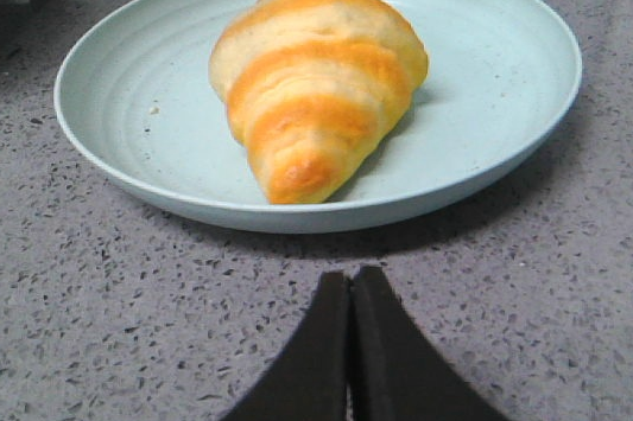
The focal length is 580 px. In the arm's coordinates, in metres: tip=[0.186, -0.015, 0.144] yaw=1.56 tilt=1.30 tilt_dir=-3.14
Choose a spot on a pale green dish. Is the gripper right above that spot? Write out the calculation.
Pale green dish: at (494, 63)
Where the gripper would land: (369, 419)
Offset right in the picture ≈ 0.064 m
Offset up in the picture ≈ 0.158 m
Picture right, in the arm's axes = (cos(yaw), sin(yaw)) = (cos(1.56), sin(1.56)) = (0.011, 1.000)
Picture up, in the arm's axes = (-sin(yaw), cos(yaw)) = (-1.000, 0.011)
Move = offset right · picture right + offset up · picture up = 0.064 · (0.011, 1.000) + 0.158 · (-1.000, 0.011) = (-0.157, 0.066) m
Target = tip + move = (0.186, -0.015) + (-0.157, 0.066) = (0.029, 0.051) m
Distance to move = √((-0.157)² + 0.066²) = 0.170 m
Lined up (within 0.02 m)? 0.170 ≥ 0.02, so no
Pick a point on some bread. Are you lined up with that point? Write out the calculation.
Bread: at (316, 80)
Where the gripper would land: (369, 419)
Offset right in the picture ≈ -0.011 m
Offset up in the picture ≈ 0.096 m
Picture right, in the arm's axes = (cos(yaw), sin(yaw)) = (cos(1.56), sin(1.56)) = (0.011, 1.000)
Picture up, in the arm's axes = (-sin(yaw), cos(yaw)) = (-1.000, 0.011)
Move = offset right · picture right + offset up · picture up = -0.011 · (0.011, 1.000) + 0.096 · (-1.000, 0.011) = (-0.096, -0.010) m
Target = tip + move = (0.186, -0.015) + (-0.096, -0.010) = (0.090, -0.025) m
Distance to move = √((-0.096)² + (-0.010)²) = 0.097 m
Lined up (within 0.02 m)? 0.097 ≥ 0.02, so no
